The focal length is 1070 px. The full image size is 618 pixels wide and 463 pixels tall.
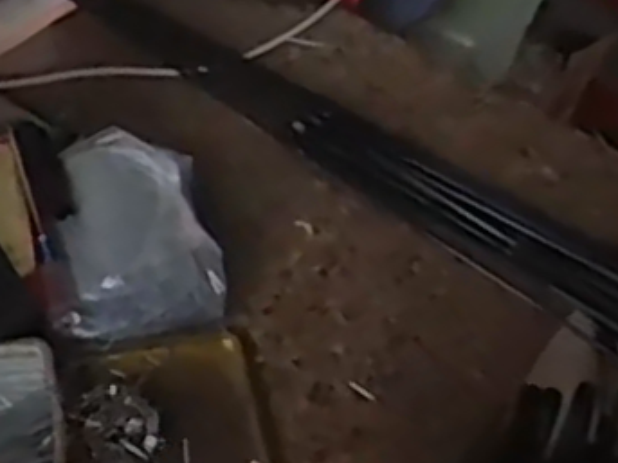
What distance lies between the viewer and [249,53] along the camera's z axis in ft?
2.357

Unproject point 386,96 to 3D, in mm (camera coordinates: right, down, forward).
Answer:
(48, -86, 701)

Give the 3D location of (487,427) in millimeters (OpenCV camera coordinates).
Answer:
(91, 102, 579)

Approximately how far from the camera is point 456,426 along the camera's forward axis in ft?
1.881

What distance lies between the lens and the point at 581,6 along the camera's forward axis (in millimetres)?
1543

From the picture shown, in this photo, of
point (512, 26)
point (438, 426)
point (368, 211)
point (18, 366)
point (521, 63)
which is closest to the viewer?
point (18, 366)

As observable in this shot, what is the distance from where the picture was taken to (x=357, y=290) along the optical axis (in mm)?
605

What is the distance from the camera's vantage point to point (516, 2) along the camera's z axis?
3.250 feet

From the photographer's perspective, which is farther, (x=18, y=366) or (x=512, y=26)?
(x=512, y=26)

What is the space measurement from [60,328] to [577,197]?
315mm

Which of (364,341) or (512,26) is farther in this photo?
(512,26)

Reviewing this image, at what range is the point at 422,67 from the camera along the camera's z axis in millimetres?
730

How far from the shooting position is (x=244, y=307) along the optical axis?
59.7 centimetres

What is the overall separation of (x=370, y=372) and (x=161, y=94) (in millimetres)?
224

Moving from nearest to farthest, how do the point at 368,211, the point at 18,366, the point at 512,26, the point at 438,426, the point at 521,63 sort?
the point at 18,366 → the point at 438,426 → the point at 368,211 → the point at 512,26 → the point at 521,63

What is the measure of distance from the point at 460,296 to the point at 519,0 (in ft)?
1.520

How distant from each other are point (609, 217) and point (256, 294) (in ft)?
0.698

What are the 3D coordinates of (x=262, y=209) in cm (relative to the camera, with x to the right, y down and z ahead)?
(-2.8, -1.3, 63.5)

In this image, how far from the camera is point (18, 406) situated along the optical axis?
50.9cm

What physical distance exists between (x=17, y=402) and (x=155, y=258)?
0.102 metres

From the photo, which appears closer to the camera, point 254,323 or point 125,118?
point 254,323

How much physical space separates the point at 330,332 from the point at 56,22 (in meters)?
0.290

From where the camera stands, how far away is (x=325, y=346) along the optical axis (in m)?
0.580
